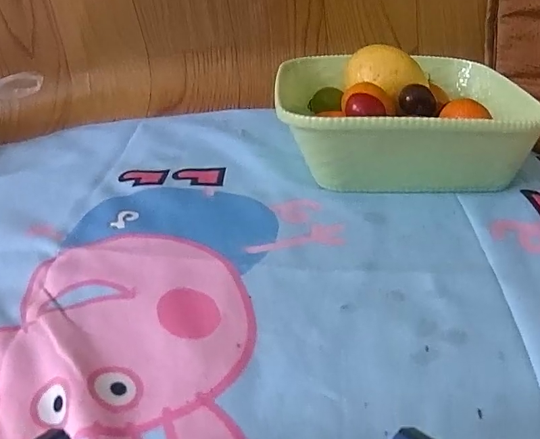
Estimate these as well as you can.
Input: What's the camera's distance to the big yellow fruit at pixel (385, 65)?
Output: 34.9 centimeters
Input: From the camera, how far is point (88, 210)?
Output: 32.0 centimeters
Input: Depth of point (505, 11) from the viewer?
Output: 42.3 centimeters
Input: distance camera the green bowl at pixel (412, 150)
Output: 27.9 centimeters
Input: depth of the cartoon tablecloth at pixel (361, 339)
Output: 20.7 centimeters
